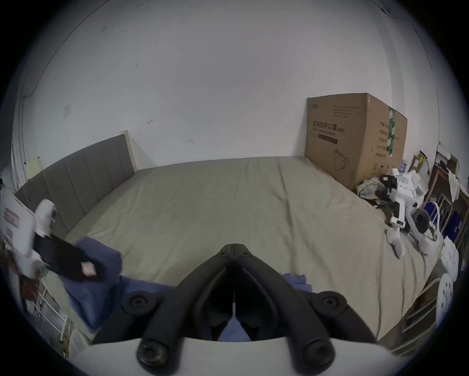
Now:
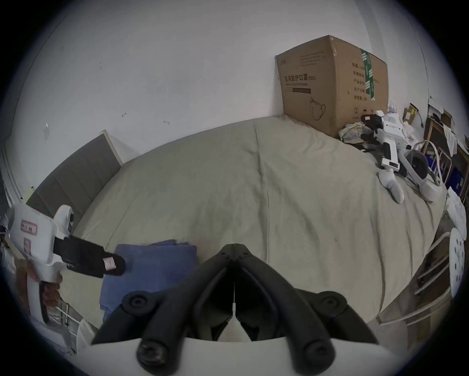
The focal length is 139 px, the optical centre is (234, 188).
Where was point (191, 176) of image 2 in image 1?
[220, 211]
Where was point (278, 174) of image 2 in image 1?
[306, 226]
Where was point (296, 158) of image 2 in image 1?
[321, 212]
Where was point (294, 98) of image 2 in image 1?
[318, 144]
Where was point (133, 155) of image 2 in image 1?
[150, 164]
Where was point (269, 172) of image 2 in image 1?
[298, 224]
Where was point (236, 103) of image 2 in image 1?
[262, 138]
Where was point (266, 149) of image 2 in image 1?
[293, 196]
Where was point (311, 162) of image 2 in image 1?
[333, 217]
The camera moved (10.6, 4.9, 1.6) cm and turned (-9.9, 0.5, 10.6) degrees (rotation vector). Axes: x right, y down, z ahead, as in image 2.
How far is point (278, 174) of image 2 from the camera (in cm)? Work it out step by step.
Match in image 1: (306, 226)
Lens distortion: too large to triangulate
Depth by eye ≈ 38.4 cm
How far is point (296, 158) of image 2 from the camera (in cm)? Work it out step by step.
Match in image 1: (321, 212)
Lens distortion: too large to triangulate
Depth by eye ≈ 42.7 cm
